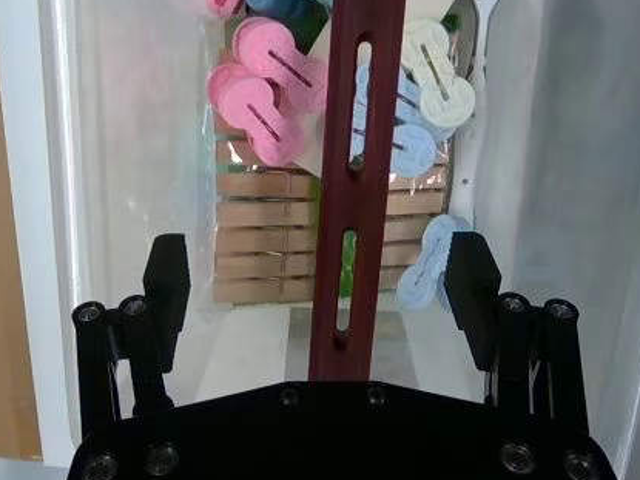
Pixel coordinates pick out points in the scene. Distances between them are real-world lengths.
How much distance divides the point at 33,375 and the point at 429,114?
0.343 meters

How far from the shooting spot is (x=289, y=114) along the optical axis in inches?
11.36

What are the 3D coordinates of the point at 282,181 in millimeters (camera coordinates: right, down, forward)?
(-19, -31, 313)

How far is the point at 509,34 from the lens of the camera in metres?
0.316

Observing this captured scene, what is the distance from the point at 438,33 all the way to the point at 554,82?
0.239 feet

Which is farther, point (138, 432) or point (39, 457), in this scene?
point (39, 457)

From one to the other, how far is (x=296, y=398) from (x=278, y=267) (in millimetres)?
202

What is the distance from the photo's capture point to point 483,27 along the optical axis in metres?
0.307

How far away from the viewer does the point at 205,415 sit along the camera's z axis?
12.0 cm

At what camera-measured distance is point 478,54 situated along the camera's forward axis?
12.30 inches

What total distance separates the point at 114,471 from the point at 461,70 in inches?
10.66

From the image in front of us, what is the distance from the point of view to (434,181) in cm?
33.3

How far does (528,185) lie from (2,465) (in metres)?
0.613

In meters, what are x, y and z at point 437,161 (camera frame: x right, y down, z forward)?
(0.063, -0.043, 0.329)

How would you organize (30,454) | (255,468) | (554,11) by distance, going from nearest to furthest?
(255,468) < (554,11) < (30,454)

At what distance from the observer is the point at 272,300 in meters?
0.332

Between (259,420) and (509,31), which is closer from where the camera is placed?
(259,420)

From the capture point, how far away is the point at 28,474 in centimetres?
68.6

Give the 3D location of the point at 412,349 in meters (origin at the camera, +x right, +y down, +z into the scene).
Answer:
(0.048, 0.057, 0.328)

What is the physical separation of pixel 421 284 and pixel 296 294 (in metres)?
0.067

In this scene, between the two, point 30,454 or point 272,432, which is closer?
point 272,432

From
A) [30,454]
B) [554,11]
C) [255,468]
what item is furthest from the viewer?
[30,454]

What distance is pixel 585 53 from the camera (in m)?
0.299
